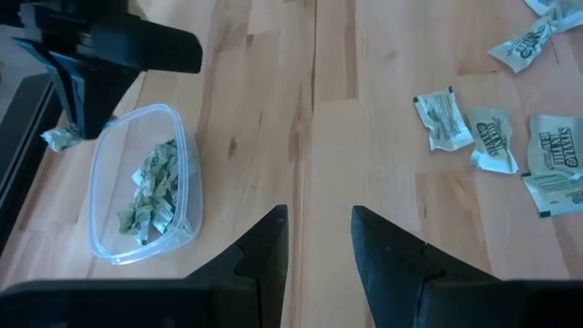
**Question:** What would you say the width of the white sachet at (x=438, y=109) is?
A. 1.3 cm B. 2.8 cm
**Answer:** B.

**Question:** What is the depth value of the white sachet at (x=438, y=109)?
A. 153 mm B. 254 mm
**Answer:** B.

